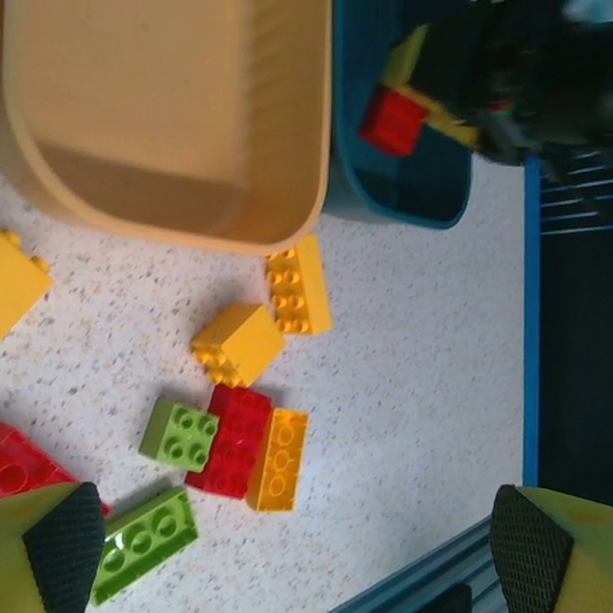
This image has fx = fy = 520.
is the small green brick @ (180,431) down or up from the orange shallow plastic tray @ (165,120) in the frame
Down.
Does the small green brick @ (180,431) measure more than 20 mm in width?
Yes.
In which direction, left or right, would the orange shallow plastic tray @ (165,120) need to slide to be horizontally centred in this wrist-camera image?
Right.
